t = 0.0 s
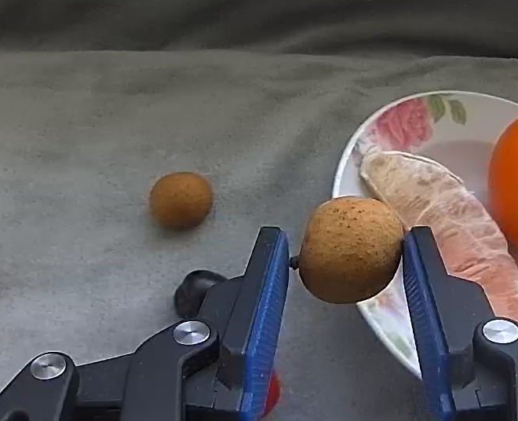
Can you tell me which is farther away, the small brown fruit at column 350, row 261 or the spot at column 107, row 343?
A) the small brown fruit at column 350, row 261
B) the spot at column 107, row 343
B) the spot at column 107, row 343
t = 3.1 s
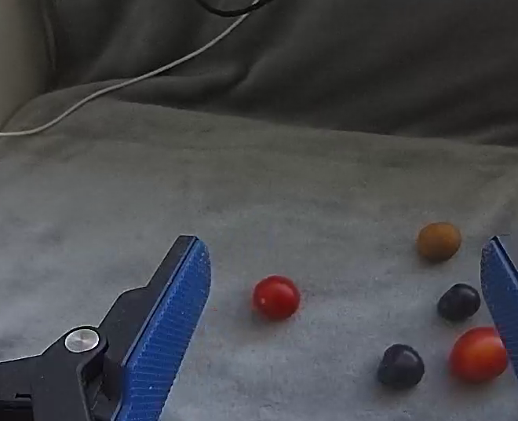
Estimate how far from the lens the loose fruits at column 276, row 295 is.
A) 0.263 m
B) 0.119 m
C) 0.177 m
A) 0.263 m
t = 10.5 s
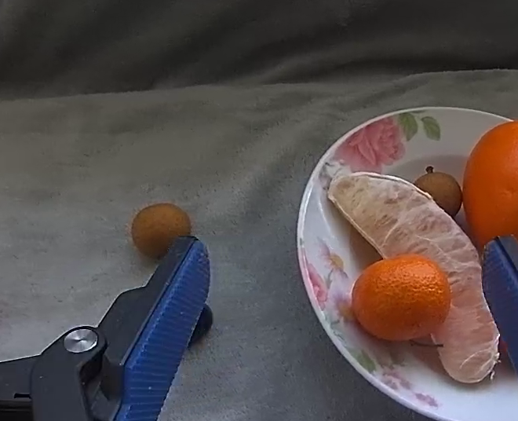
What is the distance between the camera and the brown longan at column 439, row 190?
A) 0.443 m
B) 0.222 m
B) 0.222 m
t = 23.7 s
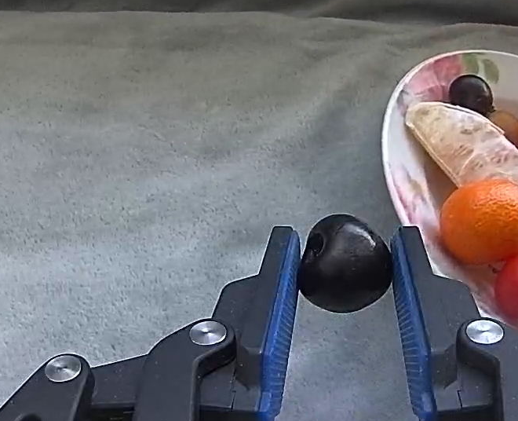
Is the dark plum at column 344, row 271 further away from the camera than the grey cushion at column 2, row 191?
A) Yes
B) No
B) No
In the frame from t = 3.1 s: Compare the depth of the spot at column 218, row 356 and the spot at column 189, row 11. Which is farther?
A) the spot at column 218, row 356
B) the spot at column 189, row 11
B) the spot at column 189, row 11
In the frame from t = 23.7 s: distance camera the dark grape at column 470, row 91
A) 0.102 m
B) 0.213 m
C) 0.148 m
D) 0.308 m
B) 0.213 m
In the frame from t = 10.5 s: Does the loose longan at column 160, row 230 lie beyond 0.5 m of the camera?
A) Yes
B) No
B) No
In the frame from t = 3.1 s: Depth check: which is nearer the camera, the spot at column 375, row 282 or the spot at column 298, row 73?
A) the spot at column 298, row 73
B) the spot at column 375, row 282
B) the spot at column 375, row 282
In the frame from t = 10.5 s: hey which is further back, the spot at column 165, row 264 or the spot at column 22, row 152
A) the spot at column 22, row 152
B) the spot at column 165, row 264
A) the spot at column 22, row 152
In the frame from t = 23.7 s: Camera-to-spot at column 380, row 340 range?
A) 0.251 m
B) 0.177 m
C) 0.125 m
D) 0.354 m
B) 0.177 m
